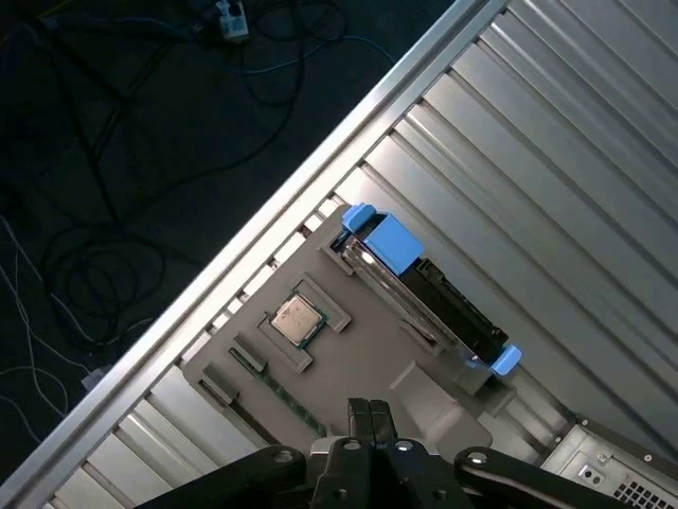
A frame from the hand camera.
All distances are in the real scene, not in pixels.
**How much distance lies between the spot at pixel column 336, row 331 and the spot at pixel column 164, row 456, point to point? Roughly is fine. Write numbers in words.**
Nineteen centimetres.

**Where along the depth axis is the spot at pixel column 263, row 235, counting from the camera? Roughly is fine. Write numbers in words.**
Thirty-seven centimetres.

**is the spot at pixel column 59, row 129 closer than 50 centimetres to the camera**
No.

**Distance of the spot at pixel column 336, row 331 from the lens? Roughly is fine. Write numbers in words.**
Thirty-six centimetres.

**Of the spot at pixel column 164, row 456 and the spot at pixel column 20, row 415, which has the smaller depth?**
The spot at pixel column 164, row 456.

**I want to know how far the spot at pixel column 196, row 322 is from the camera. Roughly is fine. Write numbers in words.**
Thirty-seven centimetres.

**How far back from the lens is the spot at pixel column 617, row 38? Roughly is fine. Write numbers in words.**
Thirty-nine centimetres.

